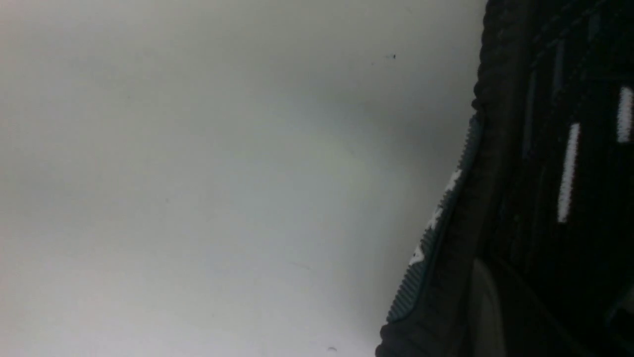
**how far is it the spot at <262, 193> to the spot at <144, 216>
[A] 47 cm
[B] 5 cm
[C] 22 cm
[D] 10 cm**
[B]

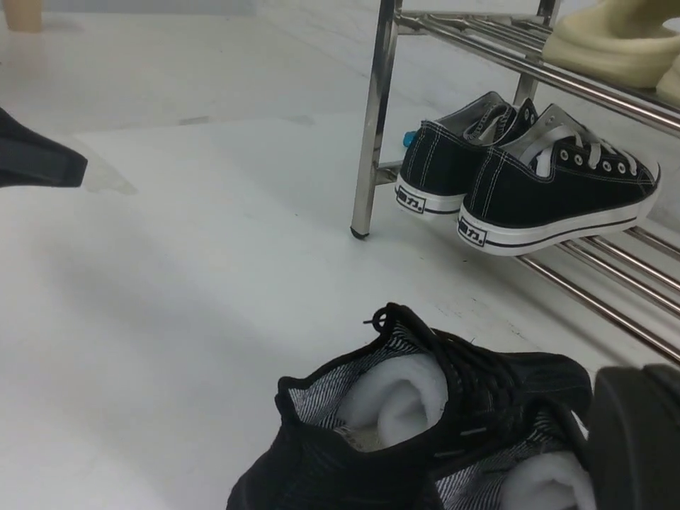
**how far is it the spot at <54, 53> to the spot at <303, 342>
[A] 82 cm
[B] 125 cm**
[A]

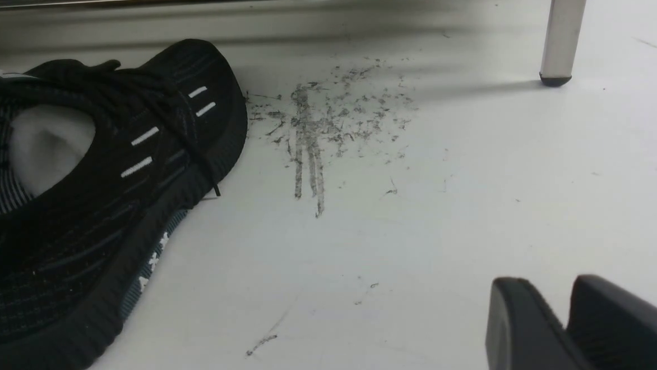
**how far is it the spot at <392, 92> to the spot at <214, 269>
[A] 6 cm
[B] 11 cm
[C] 4 cm
[D] 19 cm**
[D]

